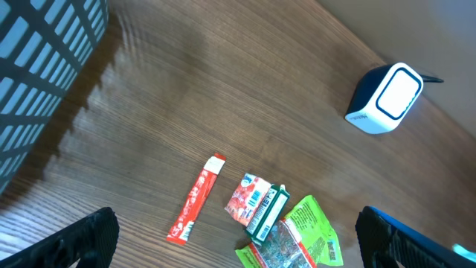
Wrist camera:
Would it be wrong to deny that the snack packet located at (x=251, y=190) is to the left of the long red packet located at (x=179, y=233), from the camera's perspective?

no

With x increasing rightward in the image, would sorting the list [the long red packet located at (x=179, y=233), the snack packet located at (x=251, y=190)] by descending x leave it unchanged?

no

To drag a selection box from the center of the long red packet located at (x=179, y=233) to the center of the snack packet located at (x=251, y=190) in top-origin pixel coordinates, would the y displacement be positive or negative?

negative

